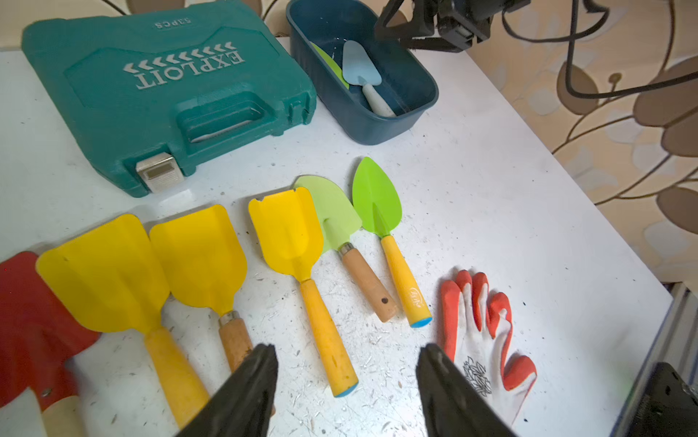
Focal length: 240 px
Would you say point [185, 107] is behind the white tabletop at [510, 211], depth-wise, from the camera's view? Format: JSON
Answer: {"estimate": false}
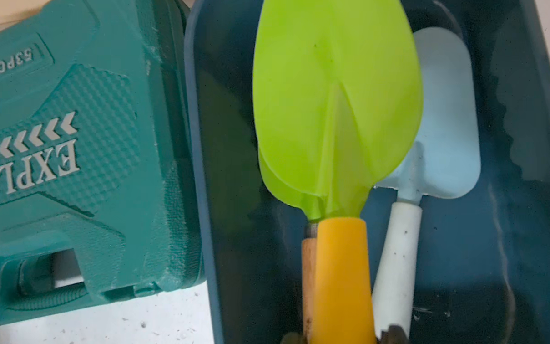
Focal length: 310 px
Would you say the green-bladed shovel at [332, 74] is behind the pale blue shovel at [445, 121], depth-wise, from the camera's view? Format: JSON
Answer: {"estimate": false}
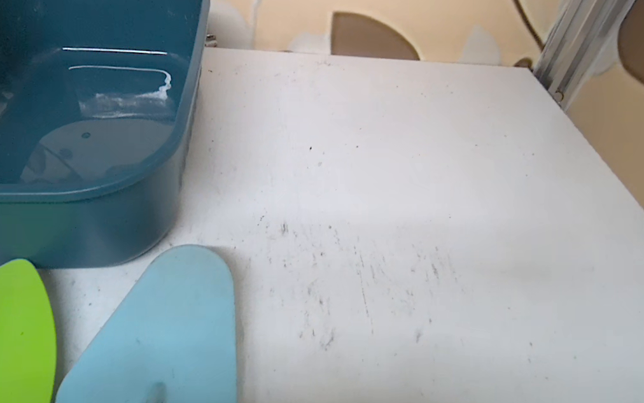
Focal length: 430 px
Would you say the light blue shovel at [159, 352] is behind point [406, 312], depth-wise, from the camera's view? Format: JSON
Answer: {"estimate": false}
